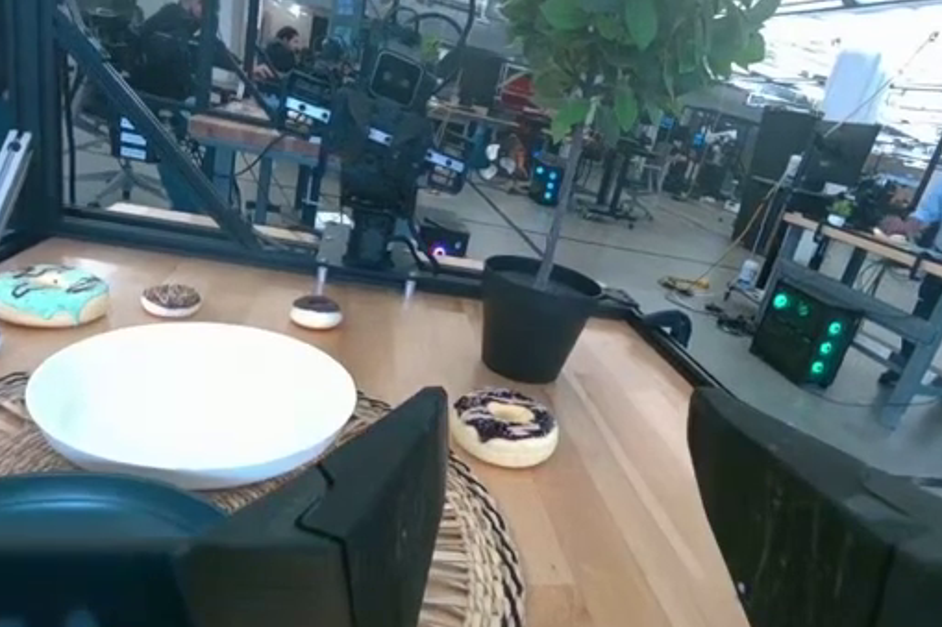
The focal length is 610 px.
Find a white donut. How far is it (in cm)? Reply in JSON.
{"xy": [313, 313], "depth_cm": 59.5}
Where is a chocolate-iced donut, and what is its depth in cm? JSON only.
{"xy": [504, 426], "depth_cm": 44.6}
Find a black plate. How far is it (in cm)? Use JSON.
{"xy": [47, 507], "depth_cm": 27.6}
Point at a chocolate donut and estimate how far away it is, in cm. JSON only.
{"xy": [165, 300], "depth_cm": 55.1}
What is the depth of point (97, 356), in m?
0.41
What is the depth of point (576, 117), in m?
0.49
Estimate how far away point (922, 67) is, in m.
3.81
